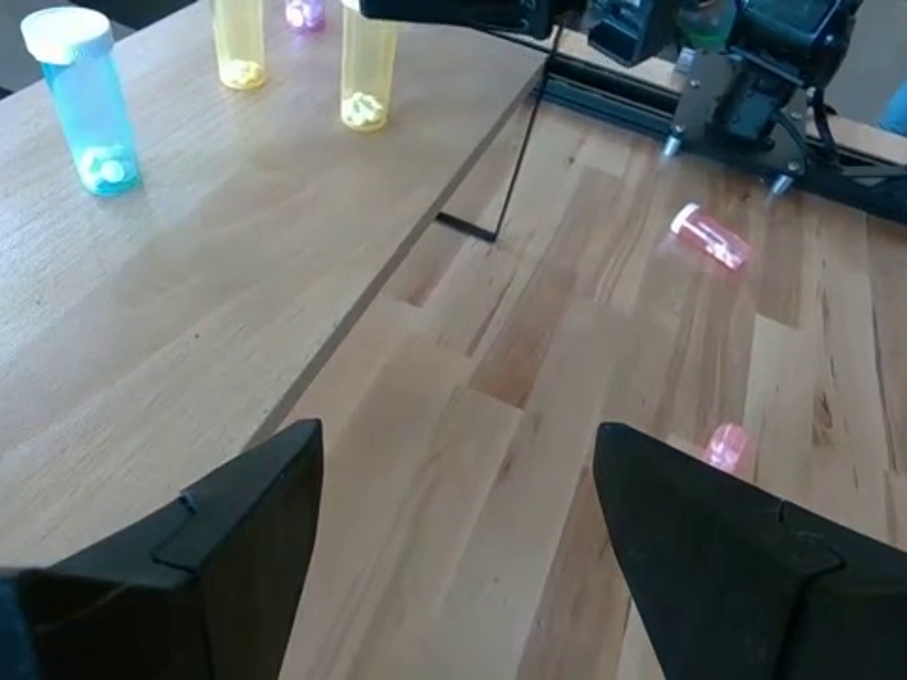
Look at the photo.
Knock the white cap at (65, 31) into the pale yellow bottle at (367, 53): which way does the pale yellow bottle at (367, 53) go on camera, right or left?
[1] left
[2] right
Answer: [2]
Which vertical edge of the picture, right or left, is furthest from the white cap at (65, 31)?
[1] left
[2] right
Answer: [2]
